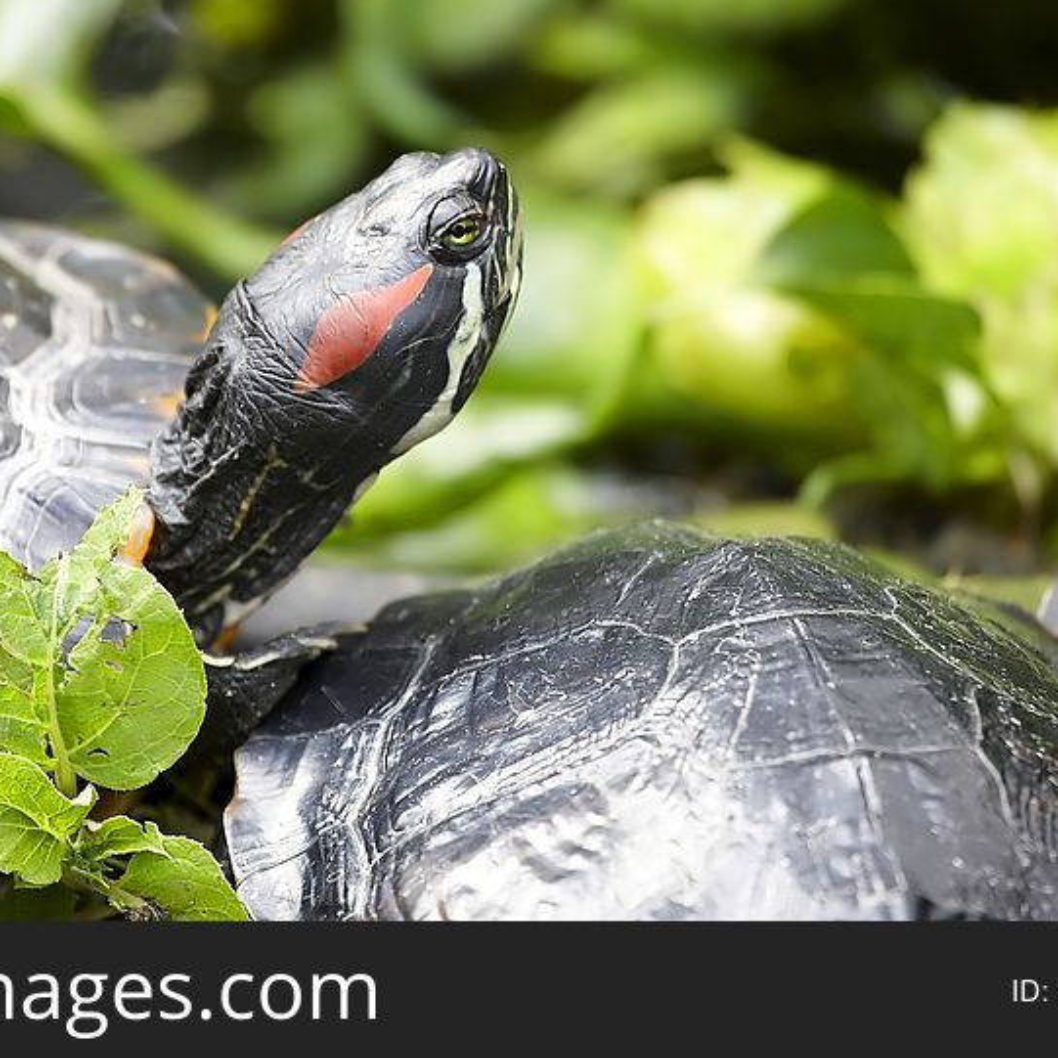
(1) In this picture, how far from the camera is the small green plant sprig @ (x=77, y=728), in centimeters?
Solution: The small green plant sprig @ (x=77, y=728) sits about 36.8 cm away.
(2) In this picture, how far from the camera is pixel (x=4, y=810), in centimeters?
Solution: Pixel (x=4, y=810) sits about 36.3 cm away.
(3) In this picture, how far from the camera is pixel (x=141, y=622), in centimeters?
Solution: Pixel (x=141, y=622) sits about 36.2 cm away.
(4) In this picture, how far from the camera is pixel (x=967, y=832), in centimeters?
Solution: Pixel (x=967, y=832) sits about 34.3 cm away.
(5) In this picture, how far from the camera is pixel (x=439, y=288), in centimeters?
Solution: Pixel (x=439, y=288) sits about 38.4 cm away.
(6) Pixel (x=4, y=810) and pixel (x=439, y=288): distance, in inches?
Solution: About 4.2 in apart.
